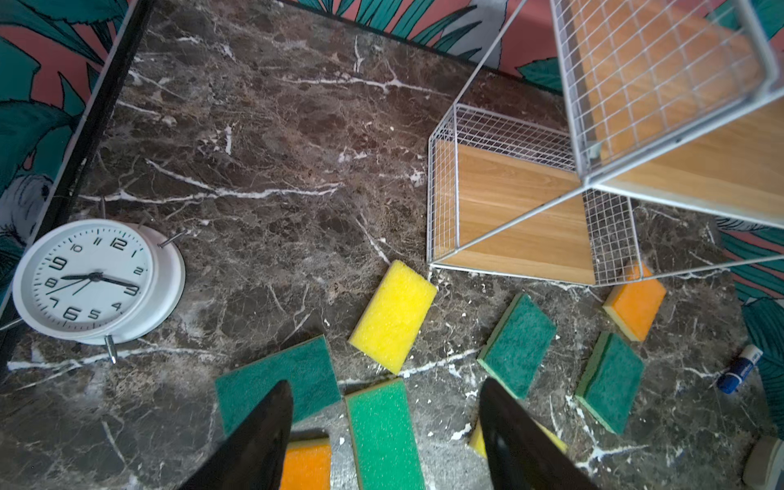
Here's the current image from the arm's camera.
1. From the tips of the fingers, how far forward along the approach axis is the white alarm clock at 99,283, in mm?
Still 152 millimeters.
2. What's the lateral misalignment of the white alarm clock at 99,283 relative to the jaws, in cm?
Estimate: 26.2 centimeters left.
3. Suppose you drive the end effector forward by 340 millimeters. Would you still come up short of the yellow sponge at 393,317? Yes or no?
No
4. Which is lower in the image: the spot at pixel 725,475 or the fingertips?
The spot at pixel 725,475 is lower in the image.
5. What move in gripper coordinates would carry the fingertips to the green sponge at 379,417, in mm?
Shift 2 millimeters left, 226 millimeters down and 133 millimeters forward.
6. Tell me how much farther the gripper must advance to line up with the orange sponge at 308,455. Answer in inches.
The orange sponge at 308,455: 4.0 inches.
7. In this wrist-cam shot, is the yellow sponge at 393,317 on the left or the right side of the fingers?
Looks like right.
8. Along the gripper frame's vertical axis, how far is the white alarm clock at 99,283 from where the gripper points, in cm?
Go 6.3 centimeters down.
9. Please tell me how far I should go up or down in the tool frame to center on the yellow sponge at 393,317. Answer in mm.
Move the gripper 151 millimeters down.
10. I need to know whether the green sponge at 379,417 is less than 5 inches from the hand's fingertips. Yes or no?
No
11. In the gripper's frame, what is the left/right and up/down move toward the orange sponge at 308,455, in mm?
Move 76 millimeters left and 231 millimeters down.
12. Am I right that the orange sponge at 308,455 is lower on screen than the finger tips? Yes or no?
Yes.
